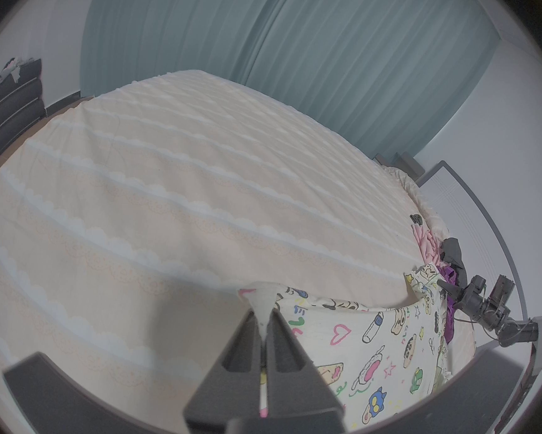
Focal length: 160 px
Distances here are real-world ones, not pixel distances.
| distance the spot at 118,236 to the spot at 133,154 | 131 mm |
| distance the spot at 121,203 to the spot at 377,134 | 1659 mm |
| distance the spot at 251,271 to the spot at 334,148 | 644 mm |
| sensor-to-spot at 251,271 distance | 157 mm |
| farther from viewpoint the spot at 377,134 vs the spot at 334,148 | the spot at 377,134 |
